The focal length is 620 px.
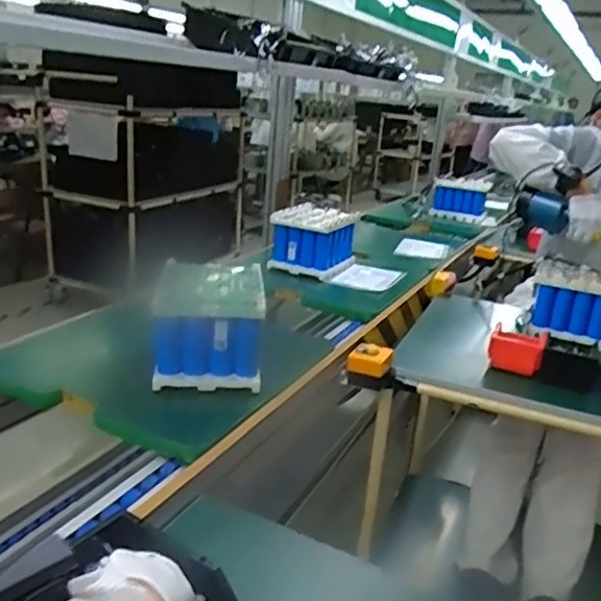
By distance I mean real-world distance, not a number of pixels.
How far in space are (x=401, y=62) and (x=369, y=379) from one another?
3.804 ft

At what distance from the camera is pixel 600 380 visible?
4.019ft

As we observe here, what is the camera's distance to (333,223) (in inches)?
65.15

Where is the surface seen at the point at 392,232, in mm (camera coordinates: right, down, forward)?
(353, -261, 2375)

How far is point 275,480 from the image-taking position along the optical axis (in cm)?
145.4

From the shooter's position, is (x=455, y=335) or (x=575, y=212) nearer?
(x=575, y=212)

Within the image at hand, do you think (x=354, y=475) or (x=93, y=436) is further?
(x=354, y=475)

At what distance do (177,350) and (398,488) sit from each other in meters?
1.123

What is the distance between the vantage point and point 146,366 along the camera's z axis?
3.279 ft

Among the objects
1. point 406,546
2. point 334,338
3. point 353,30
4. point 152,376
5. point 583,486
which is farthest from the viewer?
point 353,30

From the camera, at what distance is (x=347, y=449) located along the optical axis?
1.521m

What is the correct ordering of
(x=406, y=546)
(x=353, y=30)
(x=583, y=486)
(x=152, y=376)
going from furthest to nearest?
(x=353, y=30) > (x=406, y=546) > (x=583, y=486) > (x=152, y=376)

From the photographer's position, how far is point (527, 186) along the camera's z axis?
1504 millimetres

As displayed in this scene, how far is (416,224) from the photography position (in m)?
2.492

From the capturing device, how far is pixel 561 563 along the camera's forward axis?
1.407 m

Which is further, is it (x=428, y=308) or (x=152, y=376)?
(x=428, y=308)

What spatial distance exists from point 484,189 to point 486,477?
4.669 feet

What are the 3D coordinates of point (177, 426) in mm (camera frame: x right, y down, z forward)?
(-202, 208, 1027)

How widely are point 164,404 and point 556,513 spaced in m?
1.002

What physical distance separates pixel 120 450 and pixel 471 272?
4.504ft

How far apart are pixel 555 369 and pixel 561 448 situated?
0.386 meters

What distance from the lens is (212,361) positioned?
39.97 inches

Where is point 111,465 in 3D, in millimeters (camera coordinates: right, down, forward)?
(-422, 369, 1386)
